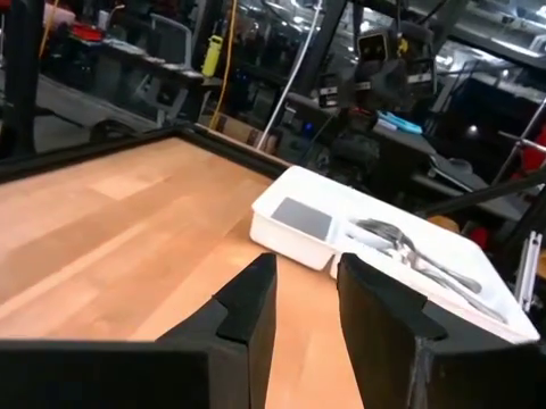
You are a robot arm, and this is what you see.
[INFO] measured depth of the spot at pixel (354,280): 92 mm.
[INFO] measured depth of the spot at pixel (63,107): 3457 mm.
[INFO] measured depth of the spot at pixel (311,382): 315 mm.
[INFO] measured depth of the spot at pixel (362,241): 565 mm.
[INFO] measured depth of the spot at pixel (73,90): 4073 mm.
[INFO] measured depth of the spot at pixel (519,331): 448 mm.
